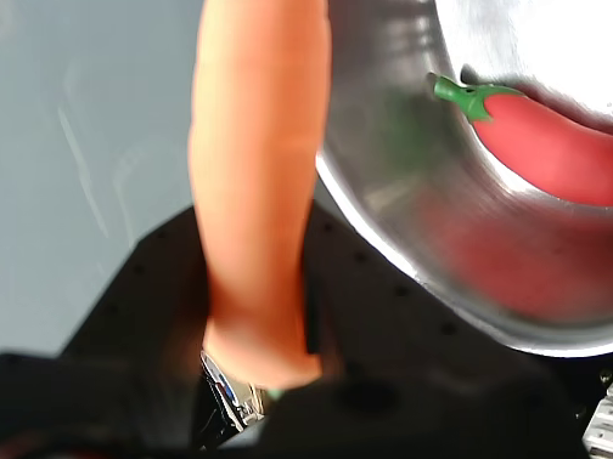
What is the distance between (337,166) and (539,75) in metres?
0.118

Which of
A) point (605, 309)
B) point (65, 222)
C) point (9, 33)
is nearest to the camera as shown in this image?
point (605, 309)

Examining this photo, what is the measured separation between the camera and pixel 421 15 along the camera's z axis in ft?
0.867

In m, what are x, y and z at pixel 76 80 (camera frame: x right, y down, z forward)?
(-0.185, -0.122, 0.378)

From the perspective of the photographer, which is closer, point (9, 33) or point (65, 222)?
point (9, 33)

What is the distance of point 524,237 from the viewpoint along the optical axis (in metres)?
0.252

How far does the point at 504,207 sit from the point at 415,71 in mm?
89

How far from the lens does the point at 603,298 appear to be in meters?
0.184

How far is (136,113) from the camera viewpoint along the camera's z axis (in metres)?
0.427

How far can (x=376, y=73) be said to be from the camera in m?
0.268

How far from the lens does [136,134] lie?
436mm

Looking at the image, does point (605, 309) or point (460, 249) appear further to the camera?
point (460, 249)

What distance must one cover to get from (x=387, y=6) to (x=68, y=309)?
394mm

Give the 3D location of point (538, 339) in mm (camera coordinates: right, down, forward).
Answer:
(96, 45, 195)

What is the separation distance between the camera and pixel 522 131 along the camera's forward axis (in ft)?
0.763

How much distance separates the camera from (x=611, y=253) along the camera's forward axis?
0.681 ft

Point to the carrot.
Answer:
(262, 153)

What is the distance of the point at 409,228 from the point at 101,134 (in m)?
0.283
